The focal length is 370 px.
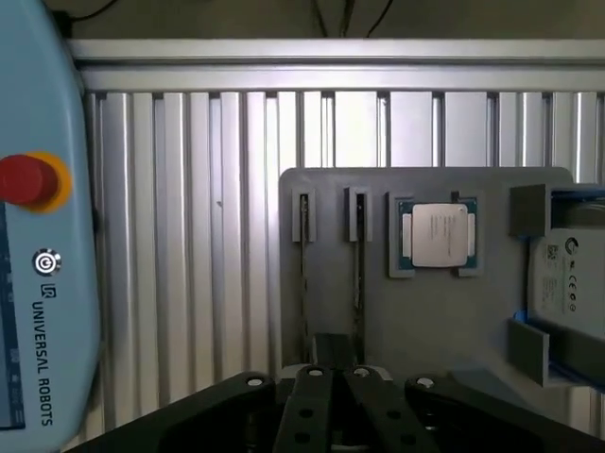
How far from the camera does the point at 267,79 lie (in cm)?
26.2

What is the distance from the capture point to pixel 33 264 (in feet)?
0.742

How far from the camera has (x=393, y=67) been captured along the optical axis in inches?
10.49

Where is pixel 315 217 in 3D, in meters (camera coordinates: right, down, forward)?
(0.009, -0.009, 0.257)

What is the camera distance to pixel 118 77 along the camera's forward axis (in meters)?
0.260

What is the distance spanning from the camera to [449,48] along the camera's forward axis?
262 millimetres

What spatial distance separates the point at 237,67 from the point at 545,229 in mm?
230

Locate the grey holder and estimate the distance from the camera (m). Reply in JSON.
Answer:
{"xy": [425, 321], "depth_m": 0.261}

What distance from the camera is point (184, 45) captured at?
259 mm

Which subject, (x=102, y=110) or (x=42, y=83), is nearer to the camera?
(x=42, y=83)

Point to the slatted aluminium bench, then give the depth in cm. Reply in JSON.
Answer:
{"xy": [190, 236], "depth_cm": 26.6}

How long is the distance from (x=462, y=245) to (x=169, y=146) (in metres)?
0.213

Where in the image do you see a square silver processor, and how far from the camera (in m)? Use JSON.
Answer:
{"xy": [438, 236], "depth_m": 0.246}

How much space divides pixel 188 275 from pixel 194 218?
0.134ft

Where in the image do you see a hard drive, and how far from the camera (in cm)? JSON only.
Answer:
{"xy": [567, 278], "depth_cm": 21.9}

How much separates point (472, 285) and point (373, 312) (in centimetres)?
7.2

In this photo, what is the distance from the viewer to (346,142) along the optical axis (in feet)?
0.866

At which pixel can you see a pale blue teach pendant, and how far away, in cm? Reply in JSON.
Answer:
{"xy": [43, 301], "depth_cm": 22.8}

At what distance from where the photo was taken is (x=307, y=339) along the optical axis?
0.848 ft

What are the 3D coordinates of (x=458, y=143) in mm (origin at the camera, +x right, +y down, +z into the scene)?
(113, -62, 265)

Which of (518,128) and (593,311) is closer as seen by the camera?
(593,311)
